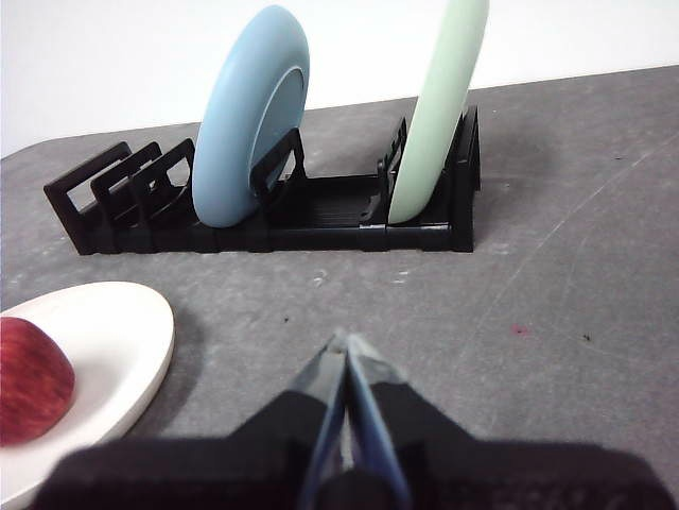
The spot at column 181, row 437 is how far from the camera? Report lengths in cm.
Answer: Maybe 27.9 cm.
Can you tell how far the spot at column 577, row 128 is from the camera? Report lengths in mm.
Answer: 530 mm.
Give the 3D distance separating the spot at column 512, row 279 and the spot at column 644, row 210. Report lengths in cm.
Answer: Roughly 13.2 cm in a straight line.
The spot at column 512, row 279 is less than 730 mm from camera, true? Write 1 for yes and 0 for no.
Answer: 1
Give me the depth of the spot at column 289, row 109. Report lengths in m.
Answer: Roughly 0.439 m from the viewpoint.
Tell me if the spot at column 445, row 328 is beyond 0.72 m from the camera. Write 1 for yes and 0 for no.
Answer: 0
